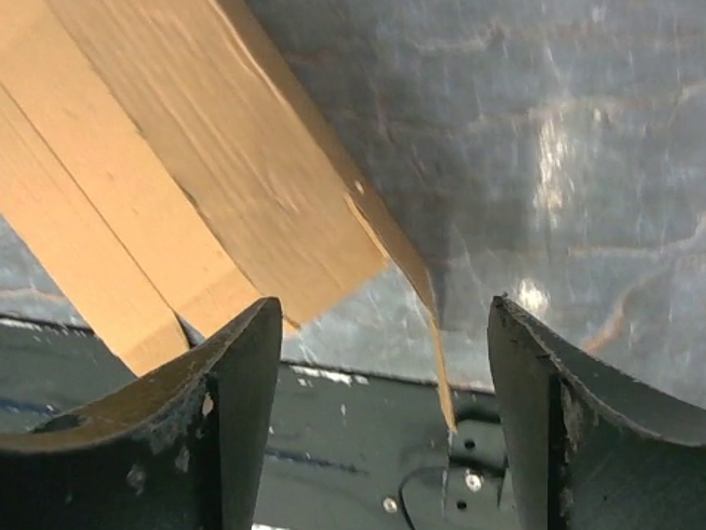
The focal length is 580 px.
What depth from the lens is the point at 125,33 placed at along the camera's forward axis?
20.4 centimetres

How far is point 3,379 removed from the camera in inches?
15.34

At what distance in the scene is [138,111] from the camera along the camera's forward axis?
20.7 cm

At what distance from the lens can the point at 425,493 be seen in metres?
0.341

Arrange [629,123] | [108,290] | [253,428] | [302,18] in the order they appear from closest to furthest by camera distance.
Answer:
[253,428]
[629,123]
[302,18]
[108,290]

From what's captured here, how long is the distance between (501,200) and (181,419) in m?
0.231

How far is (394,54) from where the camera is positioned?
0.276 meters

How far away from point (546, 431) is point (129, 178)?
288mm

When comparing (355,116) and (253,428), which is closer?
(253,428)

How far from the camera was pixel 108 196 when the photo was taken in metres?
0.333

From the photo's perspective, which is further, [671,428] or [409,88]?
[409,88]

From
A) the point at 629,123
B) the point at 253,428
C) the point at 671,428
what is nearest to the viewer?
the point at 671,428

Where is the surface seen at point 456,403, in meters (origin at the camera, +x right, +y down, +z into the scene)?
(0.058, 0.076, 0.319)

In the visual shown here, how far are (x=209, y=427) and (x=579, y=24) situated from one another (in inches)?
9.63

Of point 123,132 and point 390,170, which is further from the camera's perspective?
point 123,132

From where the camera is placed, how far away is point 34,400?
15.30 inches

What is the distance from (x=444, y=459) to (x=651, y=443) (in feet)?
0.944

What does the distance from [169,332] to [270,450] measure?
0.306 feet

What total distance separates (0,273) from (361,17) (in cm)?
27.0

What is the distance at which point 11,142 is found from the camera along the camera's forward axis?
0.335m

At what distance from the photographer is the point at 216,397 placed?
3.77 inches

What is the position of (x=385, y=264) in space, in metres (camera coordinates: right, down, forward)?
(0.013, 0.000, 0.230)

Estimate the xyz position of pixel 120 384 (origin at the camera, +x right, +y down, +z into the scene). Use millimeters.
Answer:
(-143, 73, 369)
